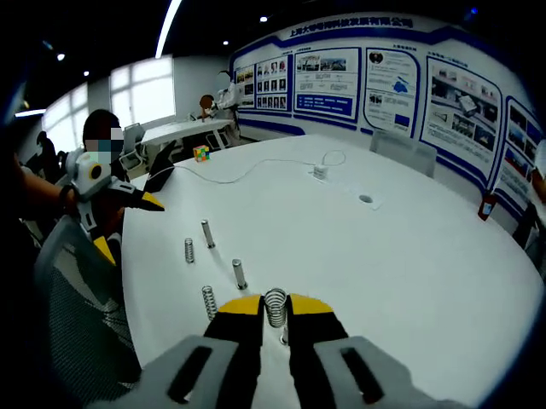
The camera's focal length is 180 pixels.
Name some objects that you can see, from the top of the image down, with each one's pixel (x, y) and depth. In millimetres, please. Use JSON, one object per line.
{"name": "white desk", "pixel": [167, 133], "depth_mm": 1675}
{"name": "colorful puzzle cube", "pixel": [200, 152], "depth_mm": 688}
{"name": "grey mesh chair", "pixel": [133, 155], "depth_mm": 1837}
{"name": "grey mesh chair", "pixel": [421, 157], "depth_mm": 741}
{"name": "white power adapter", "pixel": [320, 171], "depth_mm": 533}
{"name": "metal pin", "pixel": [210, 242], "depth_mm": 304}
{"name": "metal pin", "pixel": [236, 263], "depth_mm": 213}

